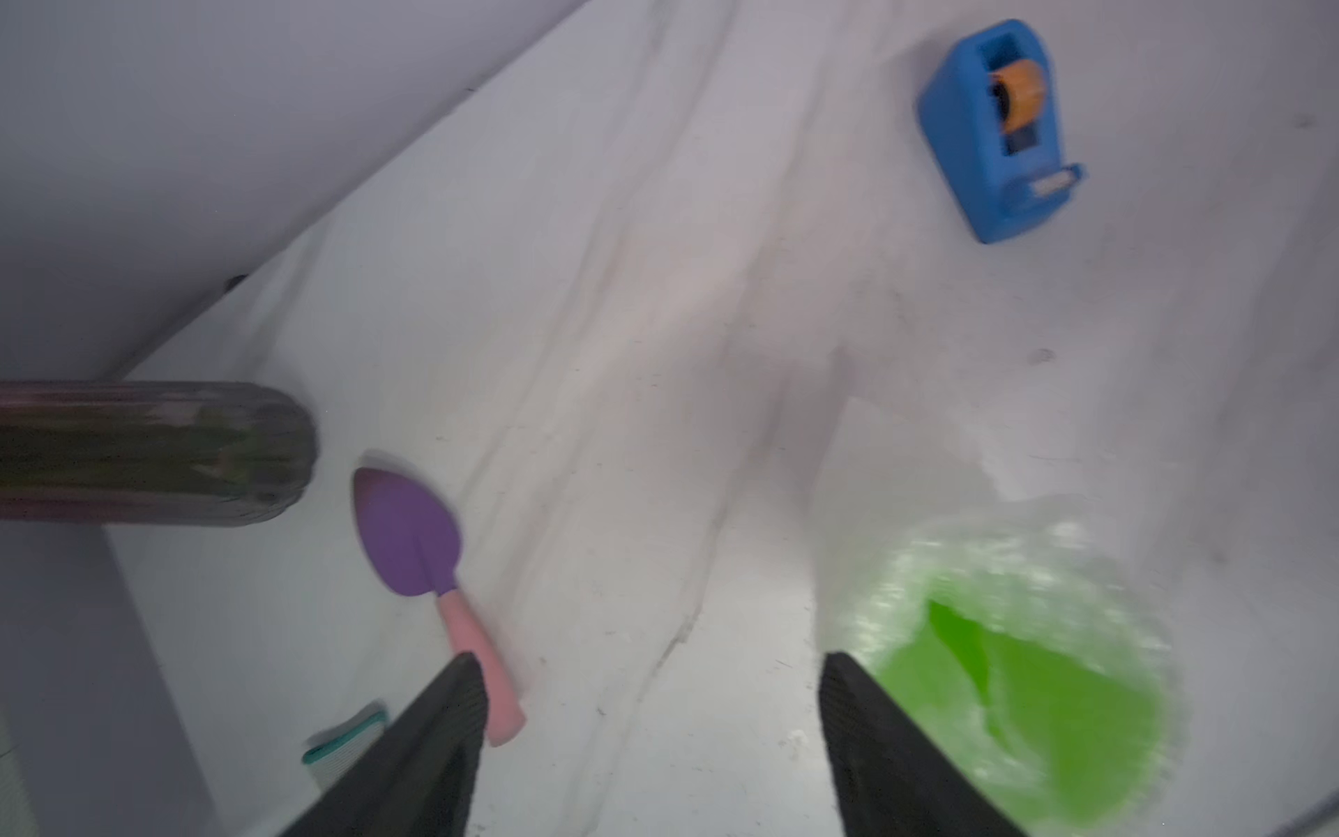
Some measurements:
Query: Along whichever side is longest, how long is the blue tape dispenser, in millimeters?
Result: around 121 millimeters
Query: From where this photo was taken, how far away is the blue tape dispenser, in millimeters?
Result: around 296 millimeters
